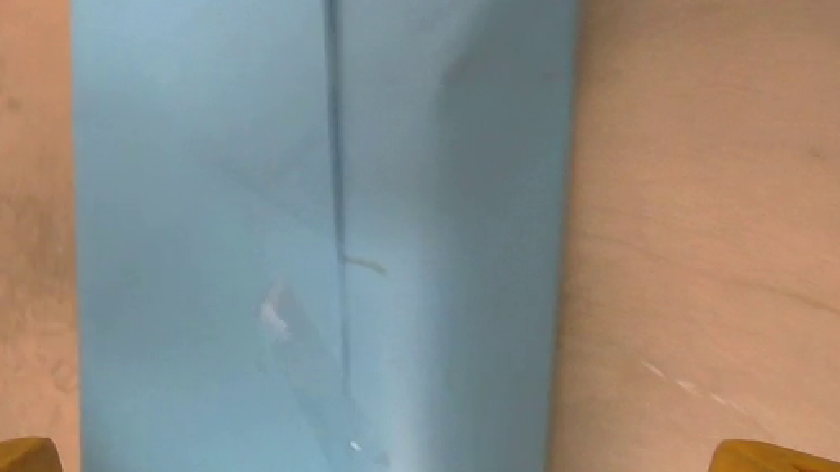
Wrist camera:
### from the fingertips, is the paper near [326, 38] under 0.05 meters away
Nope.

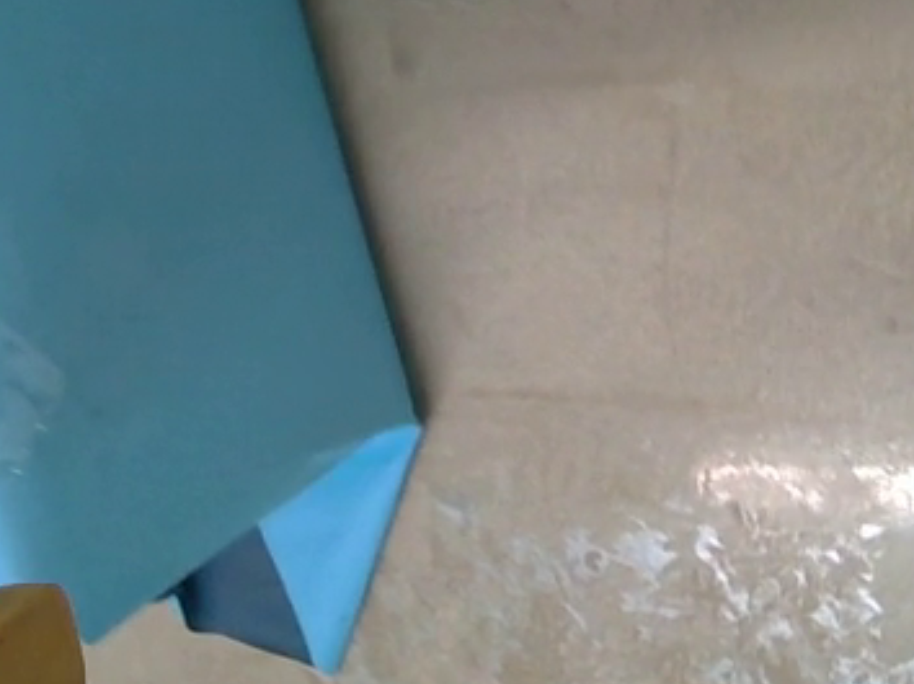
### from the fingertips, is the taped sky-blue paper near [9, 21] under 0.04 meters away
Nope.

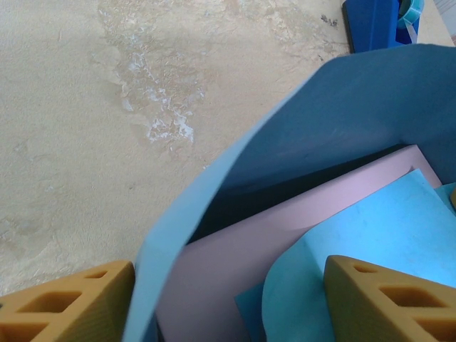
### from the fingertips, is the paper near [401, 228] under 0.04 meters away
Nope.

